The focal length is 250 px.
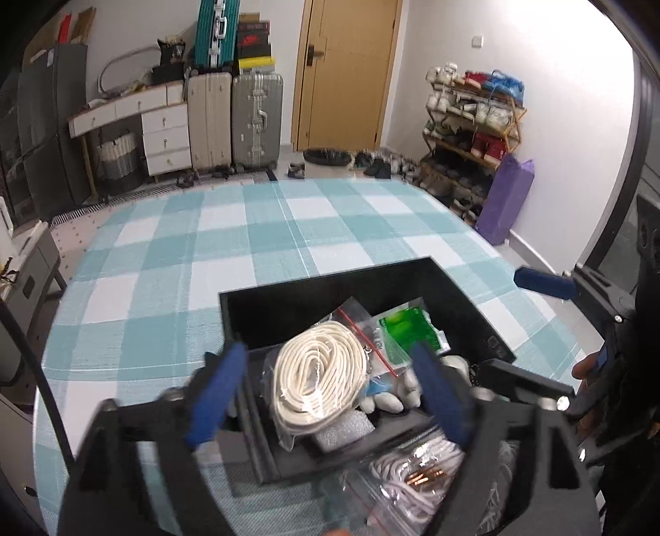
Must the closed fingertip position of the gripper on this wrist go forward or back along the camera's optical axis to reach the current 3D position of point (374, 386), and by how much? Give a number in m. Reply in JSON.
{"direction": "forward", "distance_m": 0.031}

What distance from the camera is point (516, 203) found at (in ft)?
3.632

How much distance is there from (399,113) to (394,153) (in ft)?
1.390

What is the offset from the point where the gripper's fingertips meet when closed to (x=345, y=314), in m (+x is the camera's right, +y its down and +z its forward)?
(0.013, -0.003, 0.068)

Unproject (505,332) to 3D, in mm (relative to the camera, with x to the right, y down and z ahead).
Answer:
(214, 71, 247)

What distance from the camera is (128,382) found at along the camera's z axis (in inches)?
6.08

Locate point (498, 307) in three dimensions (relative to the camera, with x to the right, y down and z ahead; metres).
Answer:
(0.225, 0.044, 0.280)

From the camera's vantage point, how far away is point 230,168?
1.607 meters

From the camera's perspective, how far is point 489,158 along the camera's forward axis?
43.52 inches

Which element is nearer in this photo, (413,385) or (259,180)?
(413,385)

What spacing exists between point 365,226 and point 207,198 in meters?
0.282

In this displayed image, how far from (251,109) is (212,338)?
1.687m

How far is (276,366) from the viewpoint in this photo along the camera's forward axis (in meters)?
0.148

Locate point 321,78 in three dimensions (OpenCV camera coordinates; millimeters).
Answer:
(-64, -1725, 1741)

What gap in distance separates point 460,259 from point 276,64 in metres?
2.169

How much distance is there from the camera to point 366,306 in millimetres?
216

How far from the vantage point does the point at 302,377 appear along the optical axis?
0.147 meters

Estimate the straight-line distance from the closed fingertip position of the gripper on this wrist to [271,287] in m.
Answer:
0.057

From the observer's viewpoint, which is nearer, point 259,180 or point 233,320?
point 233,320

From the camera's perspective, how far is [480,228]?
1268mm

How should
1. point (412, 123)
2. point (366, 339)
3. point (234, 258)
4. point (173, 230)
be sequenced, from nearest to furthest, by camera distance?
point (366, 339) → point (234, 258) → point (173, 230) → point (412, 123)

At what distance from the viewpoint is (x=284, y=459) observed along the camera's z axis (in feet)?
0.453

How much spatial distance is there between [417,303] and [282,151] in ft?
7.421

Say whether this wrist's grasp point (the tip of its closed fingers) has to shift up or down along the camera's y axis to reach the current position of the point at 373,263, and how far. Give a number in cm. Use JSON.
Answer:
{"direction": "up", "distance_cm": 4.9}

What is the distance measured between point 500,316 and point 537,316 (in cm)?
8.5

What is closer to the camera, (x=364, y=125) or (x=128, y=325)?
(x=128, y=325)

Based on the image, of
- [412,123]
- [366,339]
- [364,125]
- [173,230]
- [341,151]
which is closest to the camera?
[366,339]
